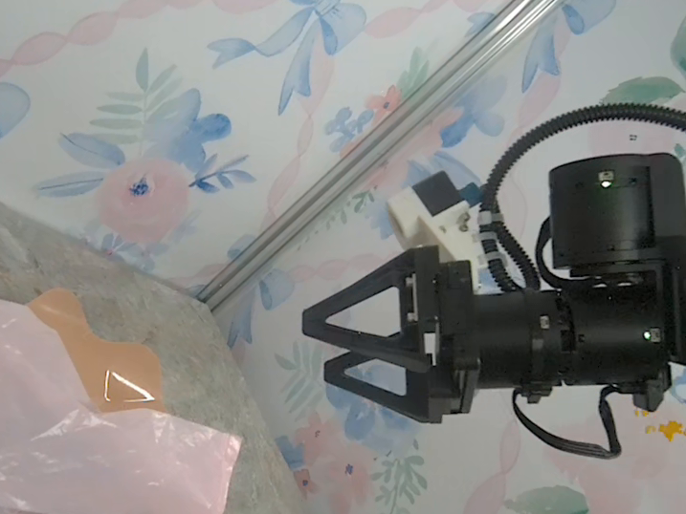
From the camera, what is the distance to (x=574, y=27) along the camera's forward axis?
0.93m

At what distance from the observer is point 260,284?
1017 millimetres

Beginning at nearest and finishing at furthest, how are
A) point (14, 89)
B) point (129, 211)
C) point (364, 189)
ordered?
point (14, 89)
point (129, 211)
point (364, 189)

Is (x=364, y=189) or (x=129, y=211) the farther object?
(x=364, y=189)

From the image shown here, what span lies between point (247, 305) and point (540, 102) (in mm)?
502

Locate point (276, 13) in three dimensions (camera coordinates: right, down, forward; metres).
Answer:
(-0.081, -0.251, 0.737)

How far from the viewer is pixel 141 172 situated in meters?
0.78

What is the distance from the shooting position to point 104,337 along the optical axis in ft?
2.17

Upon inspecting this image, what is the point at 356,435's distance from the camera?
0.89 metres

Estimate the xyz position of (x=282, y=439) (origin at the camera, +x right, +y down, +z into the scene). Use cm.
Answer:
(-9.5, 25.5, 92.6)

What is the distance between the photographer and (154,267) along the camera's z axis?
2.989 feet

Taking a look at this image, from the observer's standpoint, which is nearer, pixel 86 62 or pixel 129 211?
pixel 86 62

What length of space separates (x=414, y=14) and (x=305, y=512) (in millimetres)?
614

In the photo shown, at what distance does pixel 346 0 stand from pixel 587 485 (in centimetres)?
59.8

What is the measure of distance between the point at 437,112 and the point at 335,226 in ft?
0.70

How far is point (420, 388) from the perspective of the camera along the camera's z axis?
447 mm

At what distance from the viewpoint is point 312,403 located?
924 millimetres

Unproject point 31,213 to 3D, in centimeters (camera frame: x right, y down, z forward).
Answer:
(-37.0, -4.6, 72.2)

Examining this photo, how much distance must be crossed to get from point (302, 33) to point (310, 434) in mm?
504

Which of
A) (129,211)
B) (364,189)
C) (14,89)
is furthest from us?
(364,189)

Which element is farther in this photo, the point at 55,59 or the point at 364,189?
the point at 364,189

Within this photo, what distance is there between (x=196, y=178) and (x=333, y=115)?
20.7 cm

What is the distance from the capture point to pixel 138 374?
54.9 centimetres
